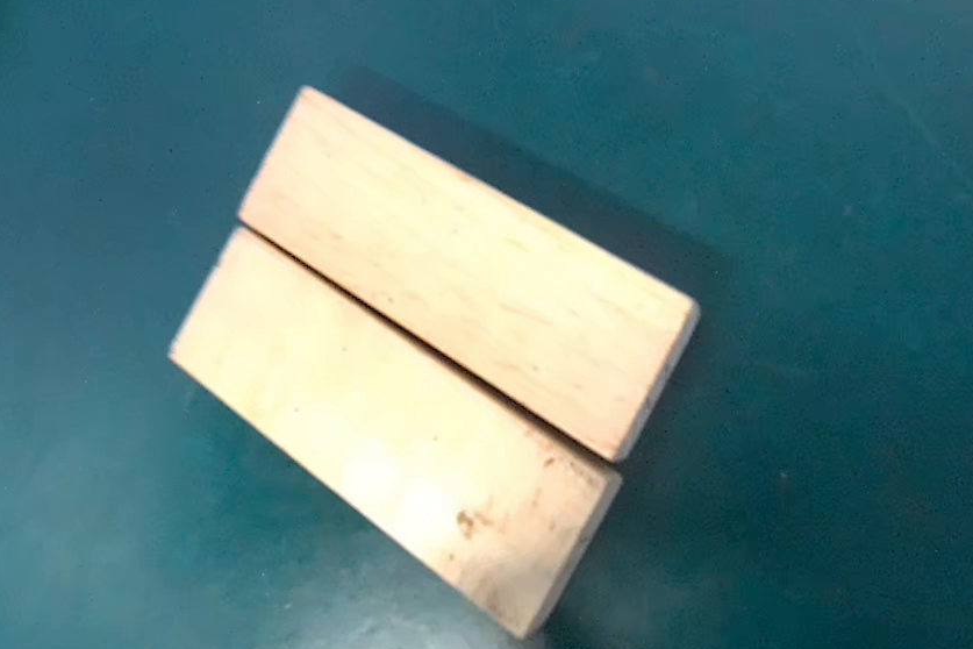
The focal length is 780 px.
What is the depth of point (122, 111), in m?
0.17
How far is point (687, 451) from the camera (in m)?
0.12
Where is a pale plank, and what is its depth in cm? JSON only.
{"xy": [535, 308], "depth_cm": 11.8}
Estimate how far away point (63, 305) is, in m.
0.16
